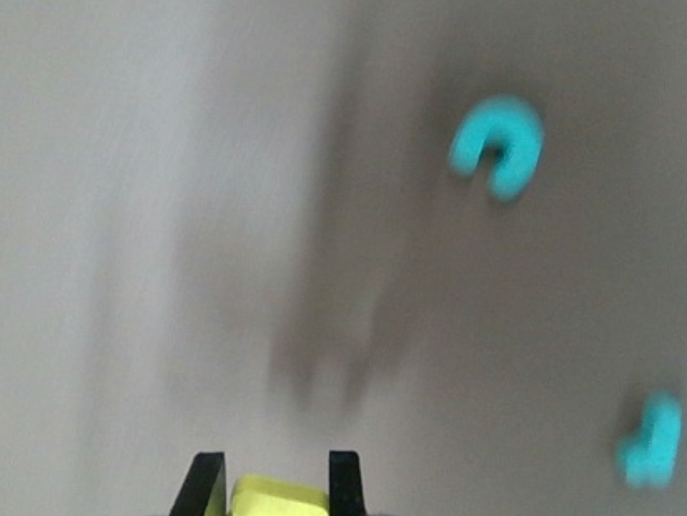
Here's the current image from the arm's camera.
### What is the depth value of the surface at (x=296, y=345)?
~20.8 centimeters.

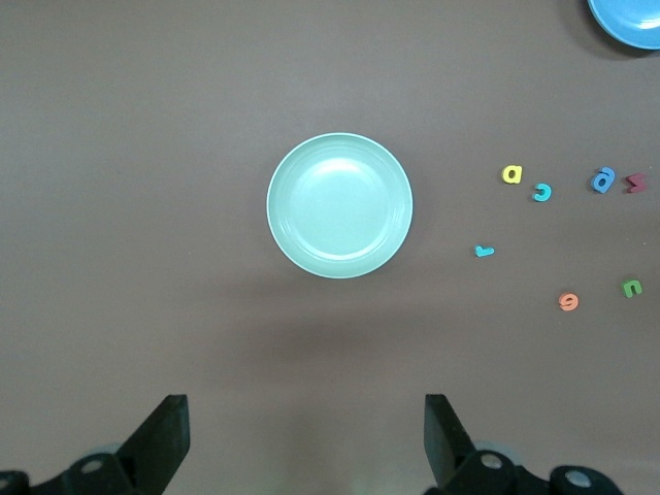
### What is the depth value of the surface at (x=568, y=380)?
~61.5 centimeters.

